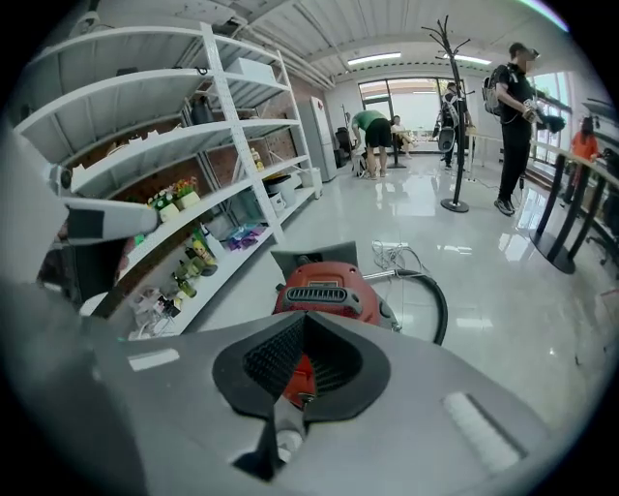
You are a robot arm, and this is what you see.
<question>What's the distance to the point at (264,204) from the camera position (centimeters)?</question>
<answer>Depth: 107.8cm.</answer>
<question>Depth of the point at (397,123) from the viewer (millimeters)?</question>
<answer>I'd estimate 2951mm.</answer>
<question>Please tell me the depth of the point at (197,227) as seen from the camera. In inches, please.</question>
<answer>About 45.7in.</answer>
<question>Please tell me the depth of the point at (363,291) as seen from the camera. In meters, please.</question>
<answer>Looks like 0.249m.</answer>
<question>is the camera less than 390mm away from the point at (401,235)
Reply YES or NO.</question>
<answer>NO</answer>
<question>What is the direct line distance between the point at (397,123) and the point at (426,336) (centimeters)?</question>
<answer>Close to 480.1cm.</answer>
